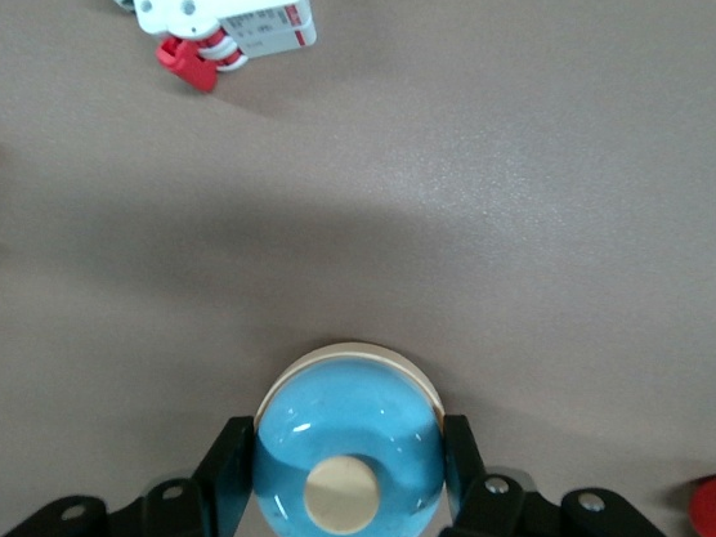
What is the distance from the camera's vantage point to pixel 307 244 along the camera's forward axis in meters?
0.169

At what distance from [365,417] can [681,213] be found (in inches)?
4.99

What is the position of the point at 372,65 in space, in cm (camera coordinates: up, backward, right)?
(6.7, -16.3, 0.5)

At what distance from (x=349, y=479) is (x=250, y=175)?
3.92 inches

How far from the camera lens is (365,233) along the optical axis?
168 millimetres

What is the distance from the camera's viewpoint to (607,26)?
0.158 m

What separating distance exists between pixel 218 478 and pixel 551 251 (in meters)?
0.123

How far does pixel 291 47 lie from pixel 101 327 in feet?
0.376

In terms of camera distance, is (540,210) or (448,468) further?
(540,210)

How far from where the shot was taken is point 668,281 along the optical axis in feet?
0.544

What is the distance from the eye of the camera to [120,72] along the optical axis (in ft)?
0.544

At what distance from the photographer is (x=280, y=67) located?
16.4 centimetres

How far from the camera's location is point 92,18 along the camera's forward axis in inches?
6.47

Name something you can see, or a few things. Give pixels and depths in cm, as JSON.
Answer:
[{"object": "blue bell", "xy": [349, 455], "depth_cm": 13.1}]

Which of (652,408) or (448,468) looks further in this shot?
(652,408)

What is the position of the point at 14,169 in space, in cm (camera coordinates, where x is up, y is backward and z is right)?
(3.3, -17.0, -11.5)

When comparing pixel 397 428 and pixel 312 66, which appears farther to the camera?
pixel 312 66

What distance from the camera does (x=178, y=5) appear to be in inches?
5.23
